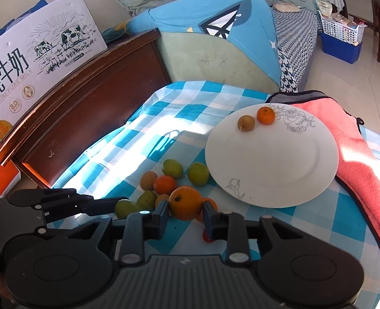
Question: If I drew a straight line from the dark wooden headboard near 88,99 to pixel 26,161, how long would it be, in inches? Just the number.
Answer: 7.5

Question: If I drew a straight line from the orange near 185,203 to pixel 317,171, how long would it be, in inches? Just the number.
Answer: 7.2

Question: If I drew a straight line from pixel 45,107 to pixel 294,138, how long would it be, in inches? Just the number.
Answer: 17.3

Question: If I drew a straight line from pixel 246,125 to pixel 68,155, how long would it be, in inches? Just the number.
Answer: 14.5

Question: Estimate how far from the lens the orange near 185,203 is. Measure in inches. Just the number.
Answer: 5.3

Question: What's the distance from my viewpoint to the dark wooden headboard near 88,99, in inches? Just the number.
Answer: 13.5

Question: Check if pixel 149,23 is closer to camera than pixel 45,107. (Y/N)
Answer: N.

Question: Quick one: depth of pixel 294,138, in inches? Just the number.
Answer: 9.9

